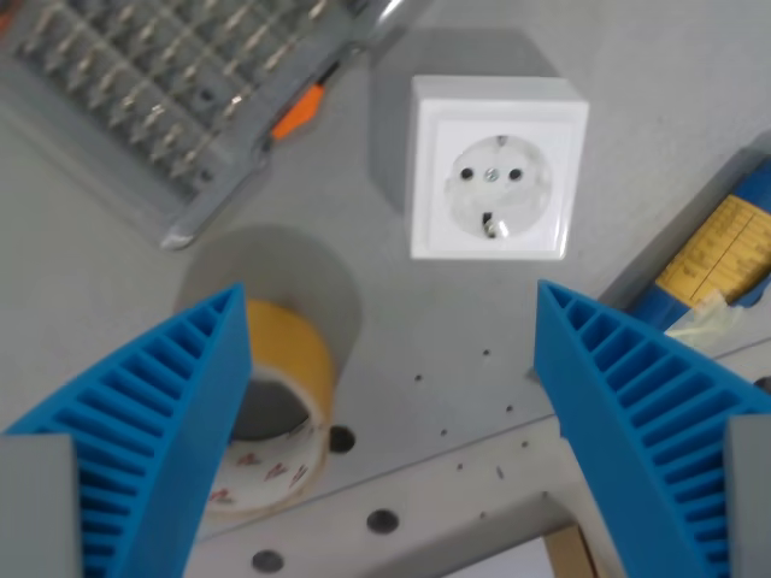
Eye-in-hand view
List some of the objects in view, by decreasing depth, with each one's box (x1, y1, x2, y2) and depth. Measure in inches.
1. yellow tape roll: [206, 301, 336, 517]; 13.8 in
2. white power socket: [406, 76, 589, 260]; 11.1 in

